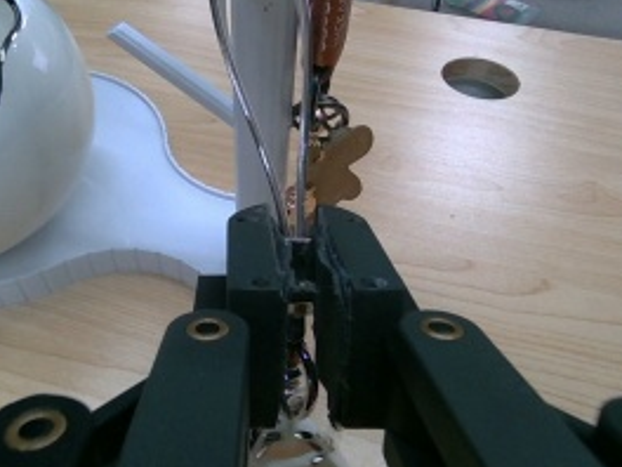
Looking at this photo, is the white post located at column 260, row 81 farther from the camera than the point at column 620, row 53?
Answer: no
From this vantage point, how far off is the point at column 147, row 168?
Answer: roughly 9.9 inches
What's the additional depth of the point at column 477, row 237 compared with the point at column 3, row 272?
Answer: roughly 2.2 inches
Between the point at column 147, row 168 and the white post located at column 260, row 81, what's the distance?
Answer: roughly 6.8 inches
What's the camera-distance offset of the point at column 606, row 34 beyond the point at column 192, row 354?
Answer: roughly 65.3 inches
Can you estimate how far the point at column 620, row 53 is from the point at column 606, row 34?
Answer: roughly 62.9 inches
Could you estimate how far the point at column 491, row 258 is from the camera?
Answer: roughly 9.8 inches
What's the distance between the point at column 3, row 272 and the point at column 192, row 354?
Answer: roughly 7.0 inches
